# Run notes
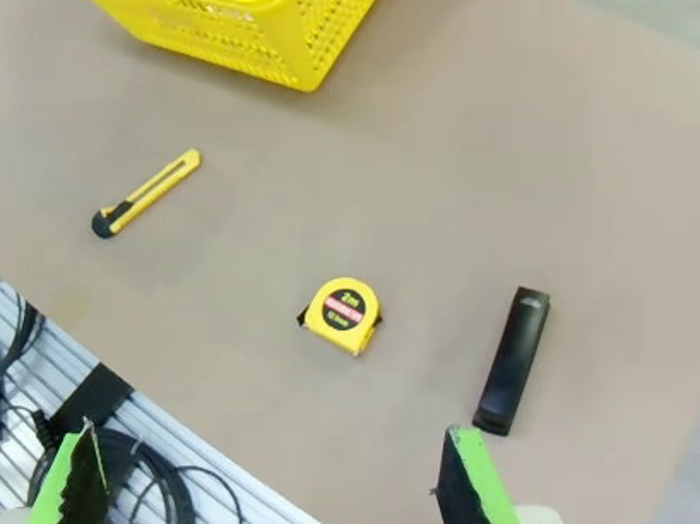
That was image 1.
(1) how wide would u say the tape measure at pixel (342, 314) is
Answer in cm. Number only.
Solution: 6
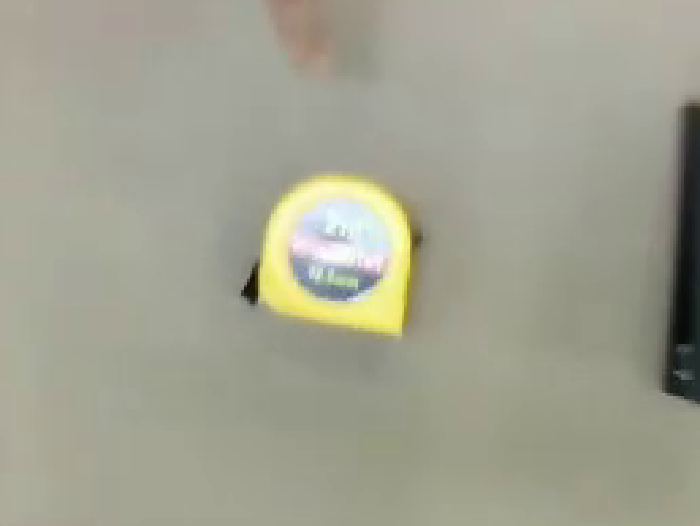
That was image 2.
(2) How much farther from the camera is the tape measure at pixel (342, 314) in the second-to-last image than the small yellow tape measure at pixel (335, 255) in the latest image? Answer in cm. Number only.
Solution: 15
